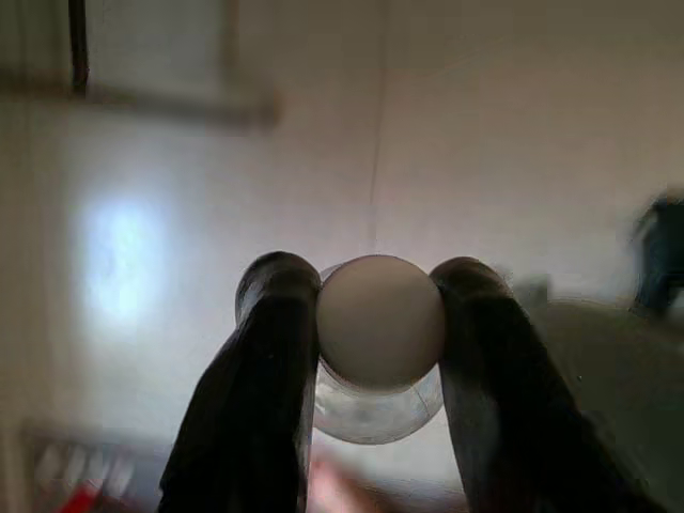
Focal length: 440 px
pixel [409, 181] range from camera: 62.8 centimeters
distance from camera to pixel [202, 242]: 71.9 centimeters
pixel [555, 372] depth from viewpoint: 6.3 centimeters
far object pixel [376, 90] vs pixel [84, 360]: Pixel [84, 360]
